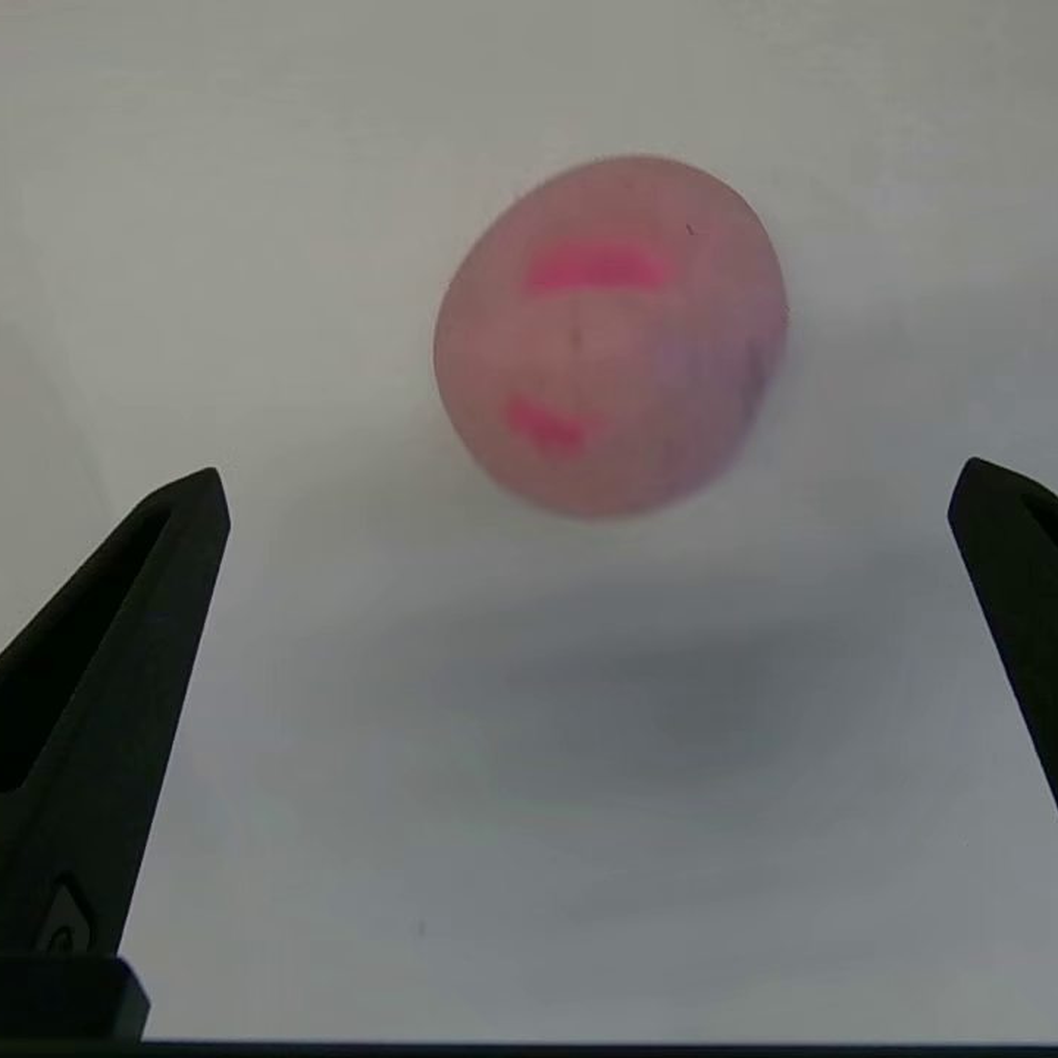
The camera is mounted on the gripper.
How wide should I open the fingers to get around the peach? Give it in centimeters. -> 7.5
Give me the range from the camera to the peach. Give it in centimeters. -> 20.9
